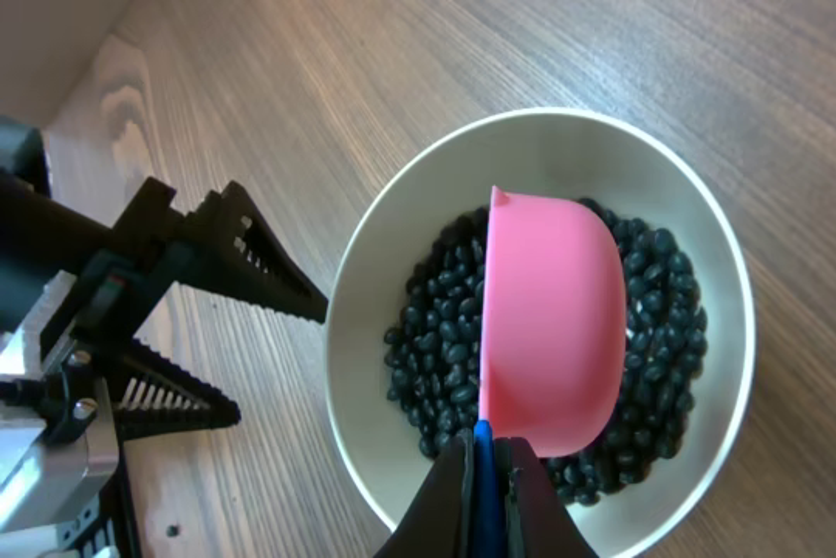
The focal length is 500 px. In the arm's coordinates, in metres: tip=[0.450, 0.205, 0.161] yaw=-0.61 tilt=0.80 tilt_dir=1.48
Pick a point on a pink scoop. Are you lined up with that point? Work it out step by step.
Pink scoop: pixel (555, 292)
Spot straight below the gripper: (627, 432)
Error right in the picture ≈ 0.006 m (measured parallel to the ground, though from here the point appears left of the landing spot)
Error up in the picture ≈ 0.037 m
Picture right, in the arm's axes = (cos(yaw), sin(yaw)) = (cos(-0.61), sin(-0.61)) = (0.820, -0.573)
Picture up, in the arm's axes = (-sin(yaw), cos(yaw)) = (0.573, 0.820)
Move = error right × picture right + error up × picture up = 0.006 × (0.820, -0.573) + 0.037 × (0.573, 0.820) = (0.026, 0.027) m
Target = tip + move = (0.450, 0.205) + (0.026, 0.027) = (0.476, 0.232) m
Length of the move = √(0.026² + 0.027²) = 0.037 m
Lined up (within 0.02 m)? 0.037 ≥ 0.02, so no
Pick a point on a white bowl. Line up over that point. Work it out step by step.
White bowl: pixel (548, 152)
Spot straight below the gripper: (627, 432)
Error right in the picture ≈ -0.019 m
Error up in the picture ≈ 0.111 m
Picture right, in the arm's axes = (cos(yaw), sin(yaw)) = (cos(-0.61), sin(-0.61)) = (0.820, -0.573)
Picture up, in the arm's axes = (-sin(yaw), cos(yaw)) = (0.573, 0.820)
Move = error right × picture right + error up × picture up = -0.019 × (0.820, -0.573) + 0.111 × (0.573, 0.820) = (0.048, 0.102) m
Target = tip + move = (0.450, 0.205) + (0.048, 0.102) = (0.498, 0.307) m
Length of the move = √(0.048² + 0.102²) = 0.113 m
Lined up to begin with (within 0.02 m)? 0.113 ≥ 0.02, so no
